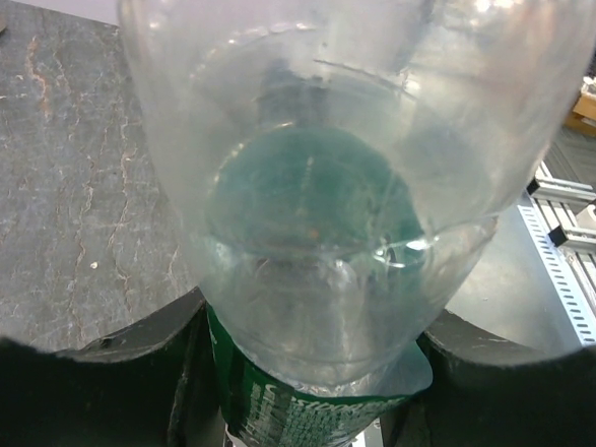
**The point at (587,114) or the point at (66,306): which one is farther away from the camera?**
the point at (587,114)

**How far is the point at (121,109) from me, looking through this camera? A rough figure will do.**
approx. 566 millimeters

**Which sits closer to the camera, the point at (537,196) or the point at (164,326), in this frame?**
the point at (164,326)

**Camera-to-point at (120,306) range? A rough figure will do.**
approx. 406 millimeters

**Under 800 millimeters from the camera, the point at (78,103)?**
yes

